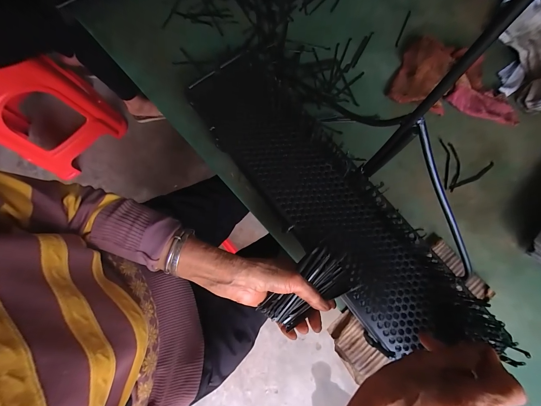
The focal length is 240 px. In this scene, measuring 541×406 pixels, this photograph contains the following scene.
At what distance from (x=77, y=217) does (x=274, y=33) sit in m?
0.497

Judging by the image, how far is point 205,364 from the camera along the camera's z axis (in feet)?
1.317

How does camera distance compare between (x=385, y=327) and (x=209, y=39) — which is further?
(x=209, y=39)

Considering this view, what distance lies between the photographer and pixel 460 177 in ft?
1.506

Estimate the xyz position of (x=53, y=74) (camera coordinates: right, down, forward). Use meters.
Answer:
(-0.812, -0.480, 0.902)

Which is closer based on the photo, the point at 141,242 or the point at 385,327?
the point at 141,242

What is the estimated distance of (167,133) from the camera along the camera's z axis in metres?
1.106

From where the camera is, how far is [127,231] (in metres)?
0.297

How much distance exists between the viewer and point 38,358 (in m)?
0.175

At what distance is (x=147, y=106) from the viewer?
3.513 feet

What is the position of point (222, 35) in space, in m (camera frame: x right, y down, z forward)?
(-0.110, -0.389, 0.559)

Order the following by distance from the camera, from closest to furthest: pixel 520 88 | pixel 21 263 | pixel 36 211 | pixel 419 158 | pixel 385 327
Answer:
pixel 21 263 → pixel 36 211 → pixel 385 327 → pixel 419 158 → pixel 520 88

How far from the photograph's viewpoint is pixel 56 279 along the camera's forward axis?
0.227 meters

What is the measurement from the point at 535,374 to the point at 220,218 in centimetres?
61.4

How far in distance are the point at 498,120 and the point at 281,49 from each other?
45.5 cm

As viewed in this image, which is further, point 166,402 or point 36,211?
point 166,402

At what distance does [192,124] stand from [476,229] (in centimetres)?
56.4

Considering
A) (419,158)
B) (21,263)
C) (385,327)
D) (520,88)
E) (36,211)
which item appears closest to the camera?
(21,263)

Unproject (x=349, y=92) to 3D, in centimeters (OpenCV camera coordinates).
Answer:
(16.0, -22.4, 49.0)

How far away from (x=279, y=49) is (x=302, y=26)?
0.093 metres

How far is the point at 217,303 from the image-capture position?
1.392ft

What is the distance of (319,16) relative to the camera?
53.0cm

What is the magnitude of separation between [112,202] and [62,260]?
0.090 meters
